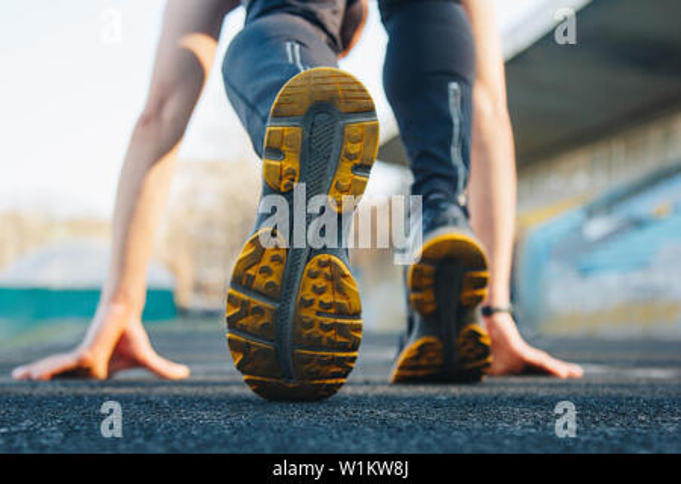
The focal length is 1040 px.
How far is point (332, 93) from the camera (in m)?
0.884
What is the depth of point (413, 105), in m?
1.107
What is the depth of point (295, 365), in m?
0.864
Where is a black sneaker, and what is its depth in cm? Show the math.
Location: (303, 277)
Endpoints: (282, 398), (330, 68)
Size in the image = √((330 − 282)² + (398 − 68)²) = 333 px
True size ≈ 28.0 cm
Distance = focal length × true size ÷ size in the image = 1040 × 28.0 ÷ 333 = 87.4 cm
